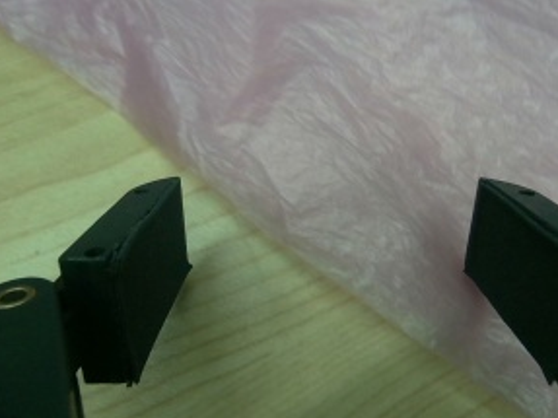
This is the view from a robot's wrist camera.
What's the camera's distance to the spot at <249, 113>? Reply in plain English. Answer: The spot at <249, 113> is at a depth of 133mm.
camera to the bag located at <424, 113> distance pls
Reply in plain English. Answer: The bag located at <424, 113> is at a depth of 131mm.
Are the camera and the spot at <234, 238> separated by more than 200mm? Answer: no
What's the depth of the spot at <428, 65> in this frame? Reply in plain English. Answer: The depth of the spot at <428, 65> is 139mm.
